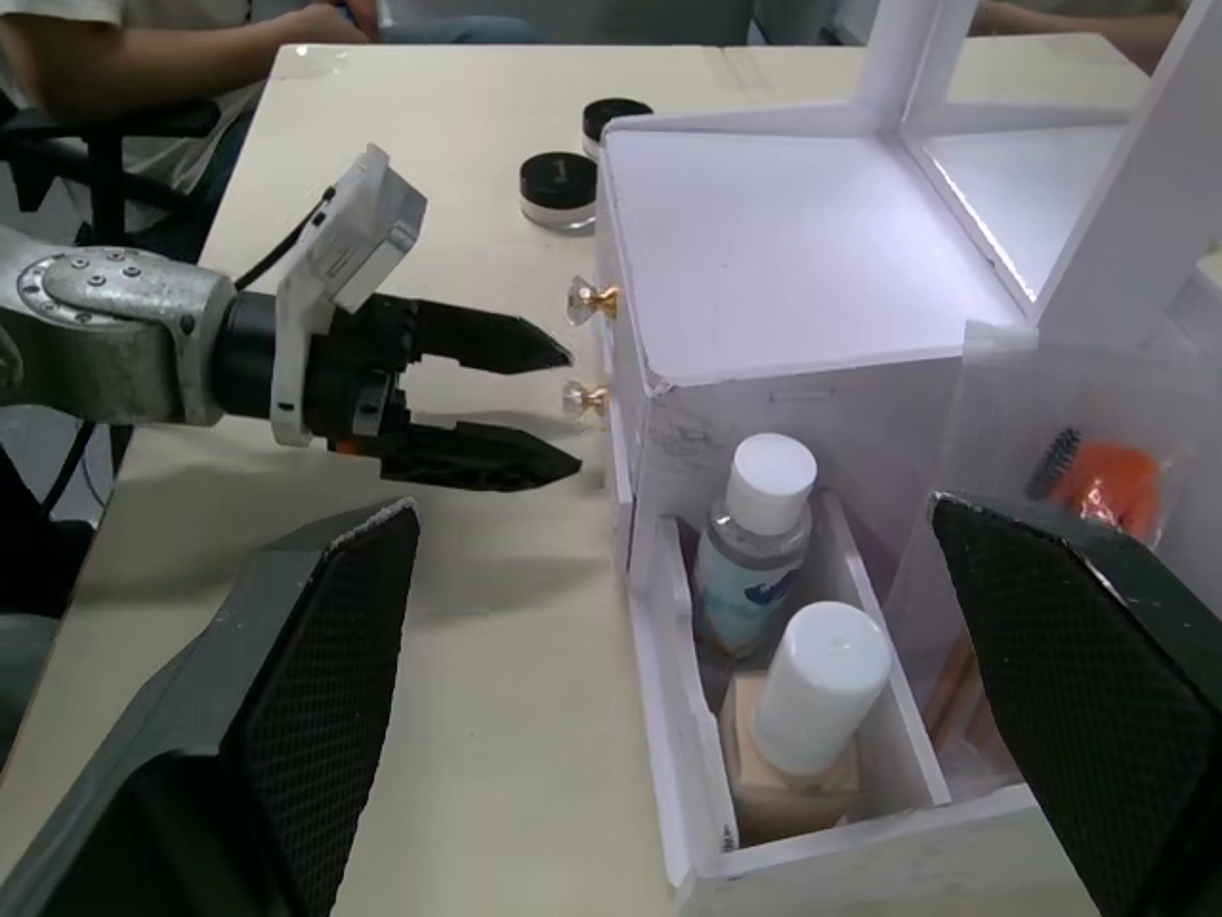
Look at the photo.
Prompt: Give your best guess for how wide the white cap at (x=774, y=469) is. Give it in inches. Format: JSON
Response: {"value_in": 0.8}

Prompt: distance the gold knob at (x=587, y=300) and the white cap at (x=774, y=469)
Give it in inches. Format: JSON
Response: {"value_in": 4.7}

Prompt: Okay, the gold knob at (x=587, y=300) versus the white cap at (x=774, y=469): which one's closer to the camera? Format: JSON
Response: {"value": "white cap"}

